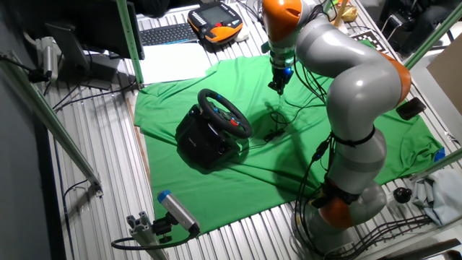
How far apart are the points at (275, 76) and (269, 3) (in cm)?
30.9
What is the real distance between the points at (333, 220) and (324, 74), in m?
0.42
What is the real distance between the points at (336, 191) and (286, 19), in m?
0.53
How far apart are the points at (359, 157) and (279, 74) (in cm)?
48.1
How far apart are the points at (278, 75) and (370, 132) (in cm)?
49.1
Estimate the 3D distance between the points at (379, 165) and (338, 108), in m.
0.23
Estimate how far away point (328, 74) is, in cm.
90.5
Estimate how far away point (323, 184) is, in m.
0.98
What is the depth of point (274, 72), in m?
1.23
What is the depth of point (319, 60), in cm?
87.9
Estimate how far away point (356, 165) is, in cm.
87.4
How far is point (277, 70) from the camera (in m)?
1.21
